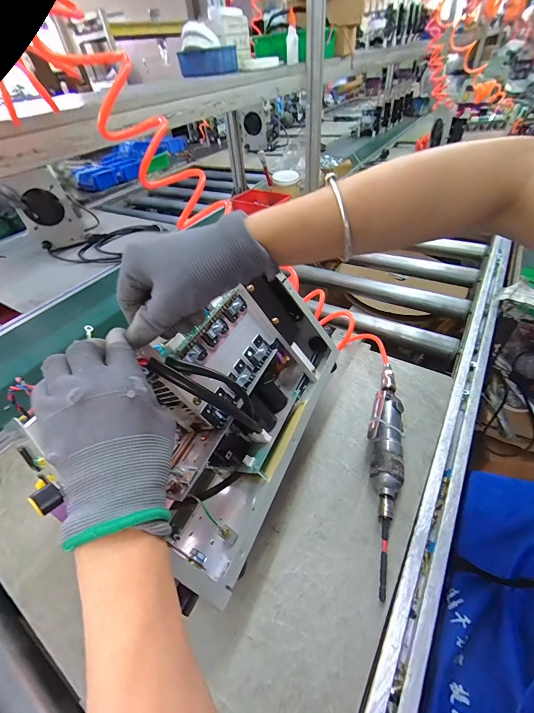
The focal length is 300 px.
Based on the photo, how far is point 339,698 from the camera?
284 mm

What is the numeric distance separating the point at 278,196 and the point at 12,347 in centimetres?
97.6

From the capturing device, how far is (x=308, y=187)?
3.864 feet

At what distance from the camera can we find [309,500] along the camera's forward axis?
0.411 m

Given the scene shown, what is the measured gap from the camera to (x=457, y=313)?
720mm

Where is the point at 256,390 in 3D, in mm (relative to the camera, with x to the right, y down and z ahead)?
(-14, 44, 387)

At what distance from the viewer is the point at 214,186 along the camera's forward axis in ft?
4.959

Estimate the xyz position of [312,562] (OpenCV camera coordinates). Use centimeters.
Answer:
(5.3, 24.4, 36.1)

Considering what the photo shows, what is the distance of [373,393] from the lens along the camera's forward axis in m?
0.521

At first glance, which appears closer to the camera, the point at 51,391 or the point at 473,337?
the point at 51,391

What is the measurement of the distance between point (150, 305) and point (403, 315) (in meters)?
0.950

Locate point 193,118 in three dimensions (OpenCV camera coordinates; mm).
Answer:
(-159, -513, 655)

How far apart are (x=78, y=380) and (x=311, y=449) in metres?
0.350

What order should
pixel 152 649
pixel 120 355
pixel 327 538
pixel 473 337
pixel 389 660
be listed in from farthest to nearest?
pixel 473 337 > pixel 327 538 > pixel 389 660 > pixel 120 355 > pixel 152 649

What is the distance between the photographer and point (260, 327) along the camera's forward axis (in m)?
0.417

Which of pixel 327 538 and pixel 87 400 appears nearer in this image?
pixel 87 400

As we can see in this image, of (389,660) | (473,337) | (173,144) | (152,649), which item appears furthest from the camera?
(173,144)

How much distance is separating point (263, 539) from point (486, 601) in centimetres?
29.5

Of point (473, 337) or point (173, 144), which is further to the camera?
point (173, 144)

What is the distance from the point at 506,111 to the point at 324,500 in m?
1.301

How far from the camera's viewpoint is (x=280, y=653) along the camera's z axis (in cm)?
30.9

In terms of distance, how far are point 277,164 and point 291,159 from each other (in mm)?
72

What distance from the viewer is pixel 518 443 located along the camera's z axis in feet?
2.833
